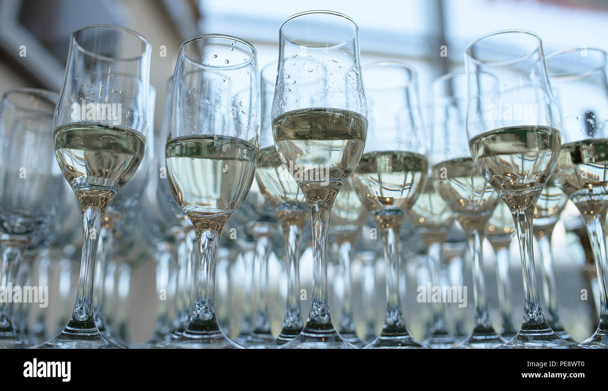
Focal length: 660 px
**Question:** Give me a length estimate for the glass rim at column 506, row 61.
A. 56 millimetres B. 26 millimetres
**Answer:** A.

**Question:** Give me a length estimate for the glass filled with white wine at column 318, row 135.
A. 119 millimetres B. 213 millimetres
**Answer:** B.

**Question:** Give me a length estimate for the glass foot at column 78, row 338.
A. 12 millimetres B. 6 millimetres C. 49 millimetres D. 24 millimetres
**Answer:** C.

**Question:** Give me a length estimate for the glass stem at column 319, row 263.
A. 125 millimetres B. 77 millimetres
**Answer:** B.

**Question:** Calculate the distance from the glass foot at column 78, row 338 to the glass stem at column 319, row 263.
A. 85 millimetres B. 251 millimetres C. 146 millimetres
**Answer:** C.

